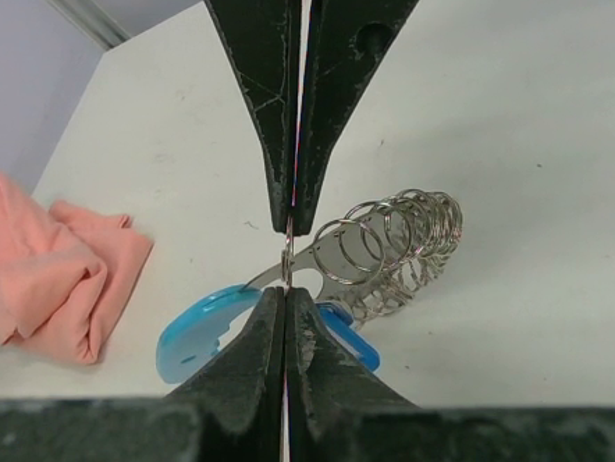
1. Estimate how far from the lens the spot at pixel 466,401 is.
Depth: 24.8 centimeters.
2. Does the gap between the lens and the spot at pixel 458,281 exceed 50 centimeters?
No
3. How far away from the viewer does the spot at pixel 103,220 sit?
The camera is 50.1 centimeters from the spot at pixel 103,220.
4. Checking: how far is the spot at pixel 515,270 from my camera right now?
That's 26.8 centimeters.
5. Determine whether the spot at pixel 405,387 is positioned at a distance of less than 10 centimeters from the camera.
No
